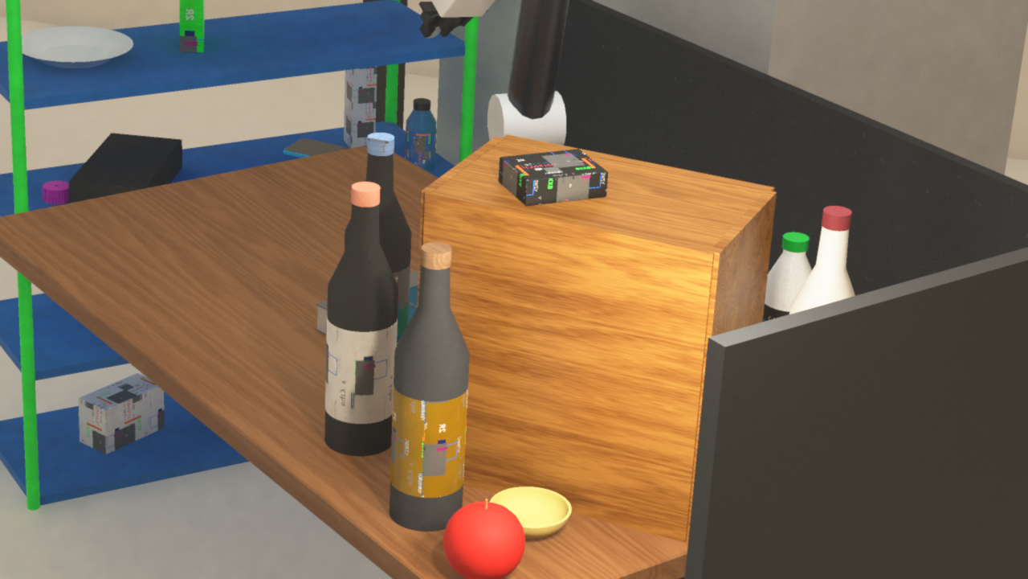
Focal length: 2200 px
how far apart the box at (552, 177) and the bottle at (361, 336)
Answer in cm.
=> 29 cm.
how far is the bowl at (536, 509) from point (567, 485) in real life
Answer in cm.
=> 4 cm.
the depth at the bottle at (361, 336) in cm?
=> 235 cm.
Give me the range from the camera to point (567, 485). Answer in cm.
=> 231 cm.
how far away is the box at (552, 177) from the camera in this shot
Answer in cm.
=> 223 cm.
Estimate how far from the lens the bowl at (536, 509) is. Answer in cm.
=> 231 cm.
